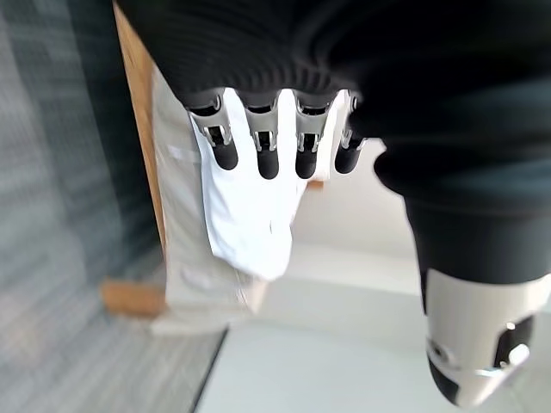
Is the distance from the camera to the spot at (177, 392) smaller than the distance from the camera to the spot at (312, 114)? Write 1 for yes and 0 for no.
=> 0
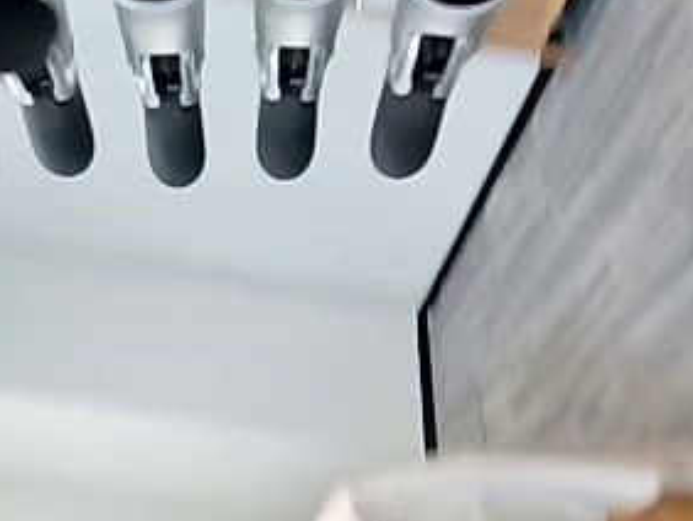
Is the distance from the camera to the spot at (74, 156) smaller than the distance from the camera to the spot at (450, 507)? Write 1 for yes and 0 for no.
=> 1
